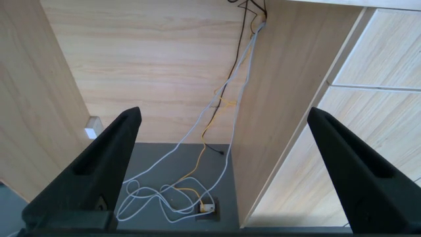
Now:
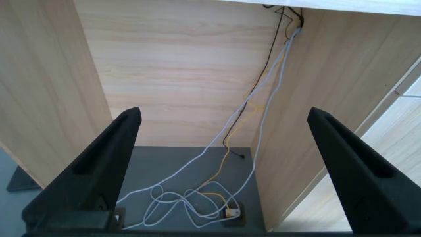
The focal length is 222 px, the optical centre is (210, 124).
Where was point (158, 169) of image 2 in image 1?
[136, 165]
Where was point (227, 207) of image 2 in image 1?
[201, 203]
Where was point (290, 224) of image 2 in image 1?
[259, 219]
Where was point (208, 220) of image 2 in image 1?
[181, 215]
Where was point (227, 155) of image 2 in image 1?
[203, 151]
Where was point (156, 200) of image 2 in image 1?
[132, 195]
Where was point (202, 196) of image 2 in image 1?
[178, 191]
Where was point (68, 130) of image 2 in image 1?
[32, 122]
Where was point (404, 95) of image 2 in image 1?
[333, 85]
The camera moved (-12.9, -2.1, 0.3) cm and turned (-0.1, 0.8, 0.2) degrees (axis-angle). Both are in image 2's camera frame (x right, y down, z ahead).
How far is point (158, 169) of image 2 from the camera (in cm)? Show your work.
Same point in image 1: (136, 165)
Lens distortion: small
Corrected for the turn = (136, 165) rotated by (0.1, -0.8, -0.2) degrees = (133, 165)
Shift in x = 133 − 158 = -25 px
Pixels from centre = 133 − 210 = -77 px
Depth = (focal length × move right − pixels from centre × move ahead) / shift = (222 × (-12.9) − (-77) × 0.3) / (-25) = (-2863.8 − (-23.1)) / (-25) = -2840.7 / (-25) = 113.6 cm
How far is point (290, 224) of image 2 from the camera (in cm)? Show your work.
Same point in image 1: (259, 219)
Lens distortion: small
Corrected for the turn = (259, 219) rotated by (0.1, -0.8, -0.2) degrees = (256, 218)
Shift in x = 256 − 290 = -34 px
Pixels from centre = 256 − 210 = 46 px
Depth = (focal length × move right − pixels from centre × move ahead) / shift = (222 × (-12.9) − 46 × 0.3) / (-34) = (-2863.8 − 13.8) / (-34) = -2877.6 / (-34) = 84.6 cm
